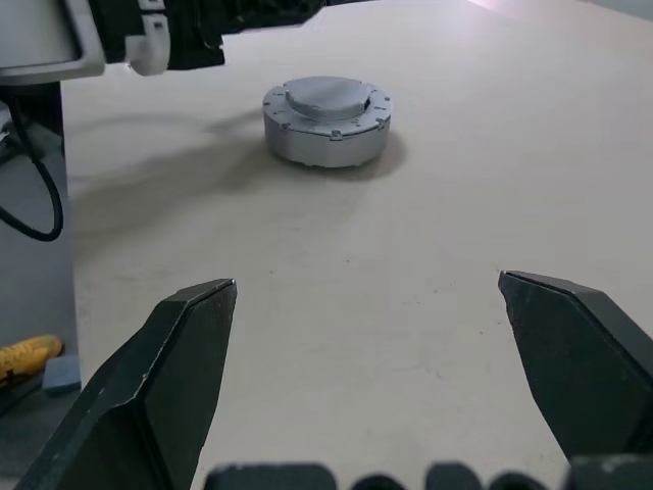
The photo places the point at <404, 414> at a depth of 6.6 inches.
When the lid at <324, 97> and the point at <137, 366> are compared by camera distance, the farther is the lid at <324, 97>.
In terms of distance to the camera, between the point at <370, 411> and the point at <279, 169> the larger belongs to the point at <279, 169>.
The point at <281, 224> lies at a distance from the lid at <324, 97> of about 4.4 inches.
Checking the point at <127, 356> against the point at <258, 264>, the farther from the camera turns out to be the point at <258, 264>.
